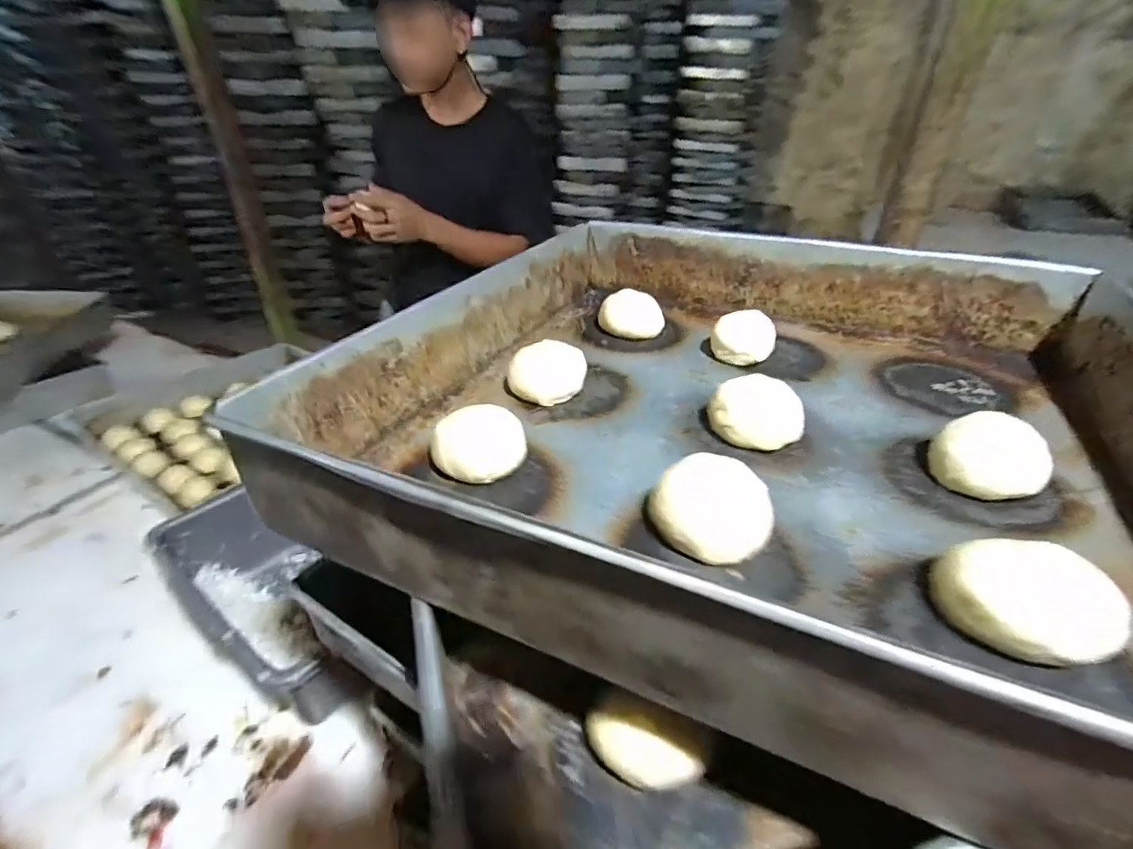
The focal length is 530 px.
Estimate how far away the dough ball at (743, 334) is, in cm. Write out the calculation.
Edges: (710, 337), (776, 337)
True size ≈ 5.2 cm
Apparent size = 776 - 710 = 66 px
Distance from the camera = focal length * true size / apparent size = 530 * 5.2 / 66 = 41.8 cm
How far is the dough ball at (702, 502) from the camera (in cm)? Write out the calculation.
Edges: (645, 508), (773, 508)
True size ≈ 6.1 cm
Apparent size = 773 - 645 = 128 px
Distance from the camera = focal length * true size / apparent size = 530 * 6.1 / 128 = 25.3 cm
